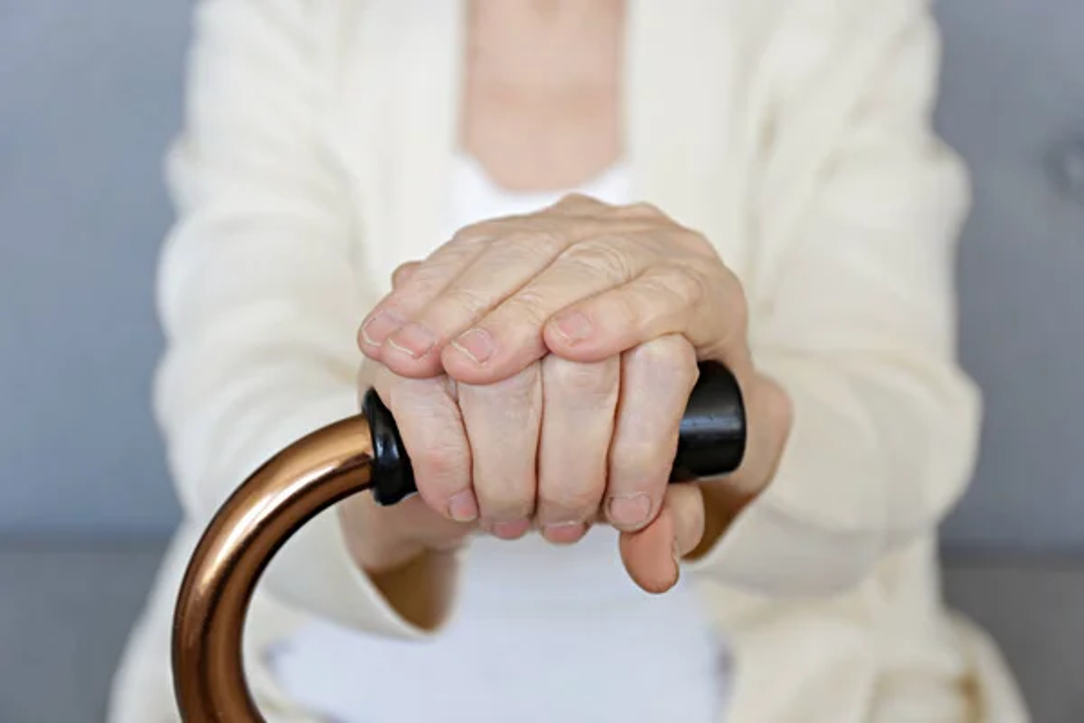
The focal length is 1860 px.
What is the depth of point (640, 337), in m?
0.48
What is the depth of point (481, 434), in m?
0.47
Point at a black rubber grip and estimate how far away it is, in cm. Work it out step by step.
Position in the image: (694, 441)
Edges: (376, 456), (745, 423)
Apparent size = sqrt((745 - 376)^2 + (456 - 423)^2) = 370 px
Real size ≈ 9.5 cm
Distance = focal length * real size / apparent size = 1860 * 9.5 / 370 = 47.8 cm
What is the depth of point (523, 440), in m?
0.48
